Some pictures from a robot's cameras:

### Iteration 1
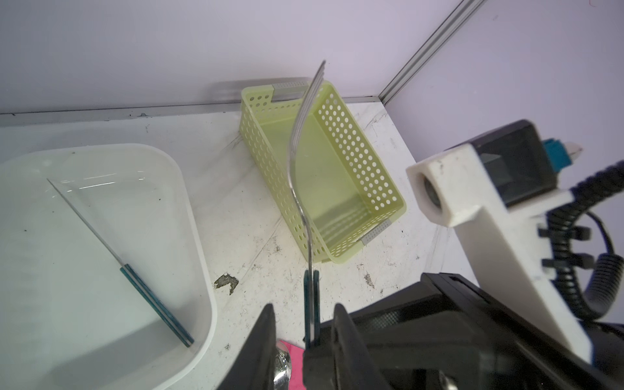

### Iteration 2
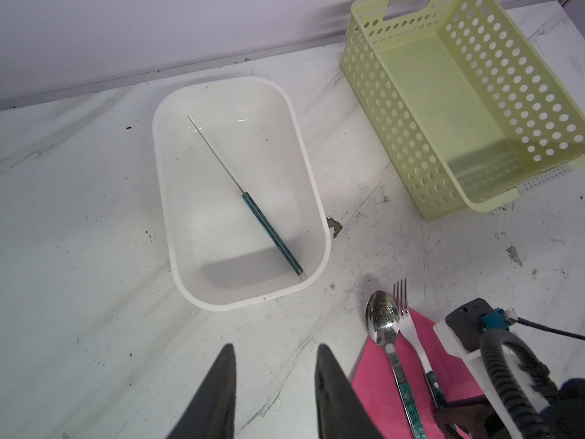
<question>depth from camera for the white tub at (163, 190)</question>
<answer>Along the camera's viewing axis, the white tub at (163, 190) is 25.6 cm out.</answer>
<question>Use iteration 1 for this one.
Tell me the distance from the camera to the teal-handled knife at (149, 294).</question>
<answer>The teal-handled knife at (149, 294) appears at a camera distance of 25.6 cm.</answer>
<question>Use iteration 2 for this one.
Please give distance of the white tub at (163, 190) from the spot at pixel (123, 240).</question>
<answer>A straight line from the white tub at (163, 190) to the spot at pixel (123, 240) would be 10.2 cm long.</answer>
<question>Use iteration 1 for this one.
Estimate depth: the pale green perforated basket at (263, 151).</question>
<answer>The range from the camera to the pale green perforated basket at (263, 151) is 35.5 cm.</answer>
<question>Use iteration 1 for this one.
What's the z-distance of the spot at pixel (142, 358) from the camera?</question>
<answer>The spot at pixel (142, 358) lies at roughly 24.2 cm from the camera.</answer>
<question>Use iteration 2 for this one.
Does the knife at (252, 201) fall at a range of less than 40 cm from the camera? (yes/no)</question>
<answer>Yes</answer>
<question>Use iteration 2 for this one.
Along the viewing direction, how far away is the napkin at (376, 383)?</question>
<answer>From the lens, the napkin at (376, 383) is about 29.6 cm away.</answer>
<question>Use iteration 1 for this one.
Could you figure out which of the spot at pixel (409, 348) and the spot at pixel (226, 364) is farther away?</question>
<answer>Measured from the camera, the farther of the spot at pixel (409, 348) and the spot at pixel (226, 364) is the spot at pixel (226, 364).</answer>
